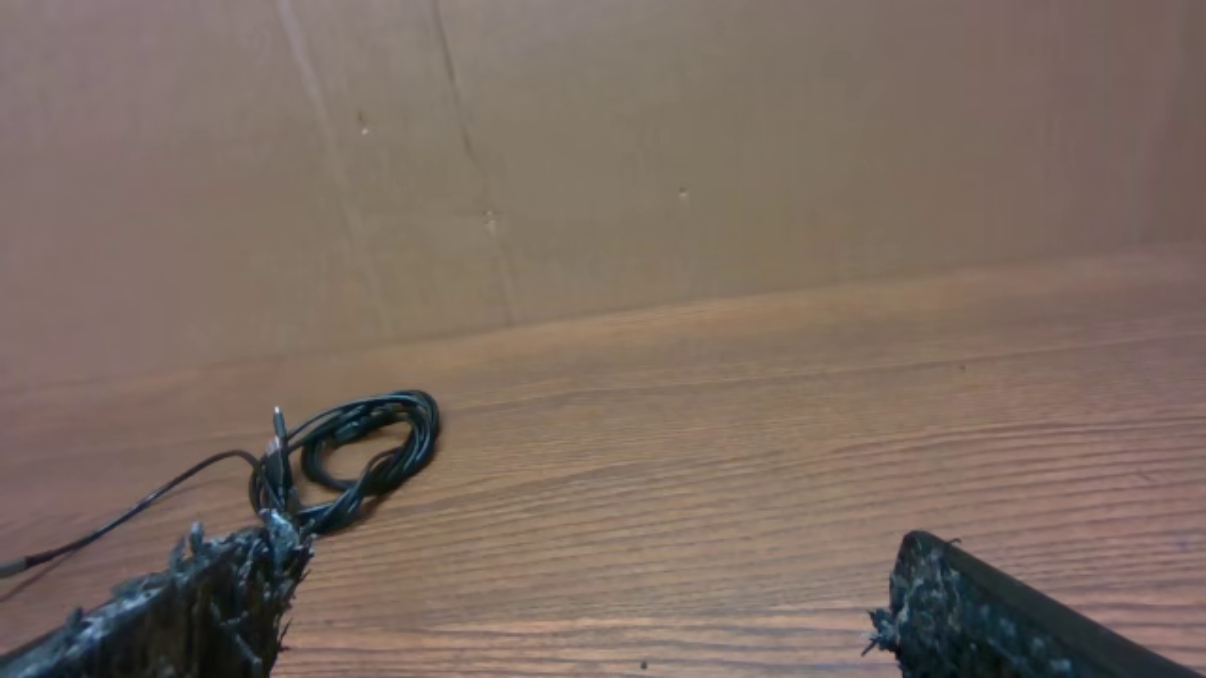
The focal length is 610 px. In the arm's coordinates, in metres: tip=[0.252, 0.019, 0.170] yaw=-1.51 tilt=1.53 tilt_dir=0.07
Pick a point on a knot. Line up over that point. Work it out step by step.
Knot: pixel (358, 452)
Where the gripper would land: below the image
Error right in the image ≈ -0.225 m
Error up in the image ≈ 0.315 m
Image right, in the arm's axes = (cos(yaw), sin(yaw)) = (cos(-1.51), sin(-1.51)) = (0.061, -0.998)
Image up, in the arm's axes = (-sin(yaw), cos(yaw)) = (0.998, 0.061)
Move = error right × image right + error up × image up = -0.225 × (0.061, -0.998) + 0.315 × (0.998, 0.061) = (0.301, 0.244) m
Target = tip + move = (0.252, 0.019) + (0.301, 0.244) = (0.553, 0.263) m
Distance to move = √(0.301² + 0.244²) = 0.387 m
Lined up to begin with (within 0.02 m)? 0.387 ≥ 0.02, so no
